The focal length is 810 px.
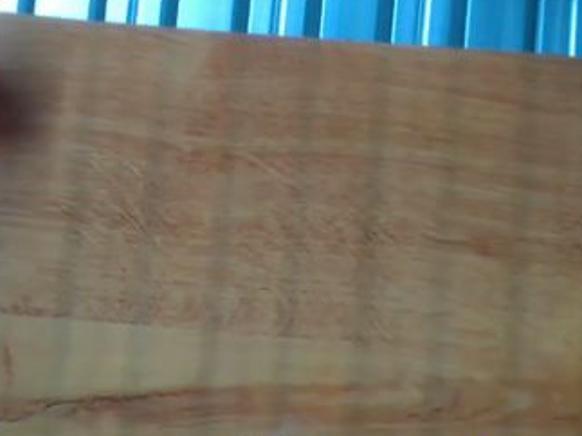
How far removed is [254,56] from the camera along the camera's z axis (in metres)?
0.403

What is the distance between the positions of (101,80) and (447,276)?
193mm

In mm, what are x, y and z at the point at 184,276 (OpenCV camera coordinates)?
(-51, 28, 386)

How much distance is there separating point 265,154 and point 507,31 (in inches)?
5.62

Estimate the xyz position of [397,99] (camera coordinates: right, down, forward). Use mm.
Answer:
(52, -57, 399)

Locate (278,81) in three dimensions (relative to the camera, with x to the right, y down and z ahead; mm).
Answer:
(-6, -67, 401)

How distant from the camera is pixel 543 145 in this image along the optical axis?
39.4cm

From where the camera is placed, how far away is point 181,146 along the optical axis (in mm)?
395

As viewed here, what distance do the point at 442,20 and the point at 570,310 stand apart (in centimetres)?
16.0

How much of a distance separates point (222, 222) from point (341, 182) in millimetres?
60

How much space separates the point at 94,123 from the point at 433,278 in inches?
7.09

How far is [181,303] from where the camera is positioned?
38.5cm

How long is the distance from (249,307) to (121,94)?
12.2 centimetres

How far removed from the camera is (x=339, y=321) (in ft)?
1.255

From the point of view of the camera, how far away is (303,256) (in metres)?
0.387

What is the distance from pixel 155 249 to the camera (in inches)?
15.30

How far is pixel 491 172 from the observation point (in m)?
0.392

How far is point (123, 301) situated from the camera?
385 mm
